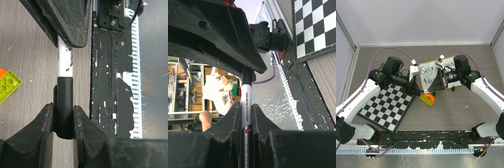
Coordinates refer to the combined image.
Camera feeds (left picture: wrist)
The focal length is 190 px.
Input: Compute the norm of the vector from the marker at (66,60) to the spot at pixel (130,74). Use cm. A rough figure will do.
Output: 37
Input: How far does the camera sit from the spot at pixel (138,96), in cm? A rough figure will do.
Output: 47
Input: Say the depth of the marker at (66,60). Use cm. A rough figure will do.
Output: 13
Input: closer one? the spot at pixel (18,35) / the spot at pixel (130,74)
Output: spot at pixel (18,35)
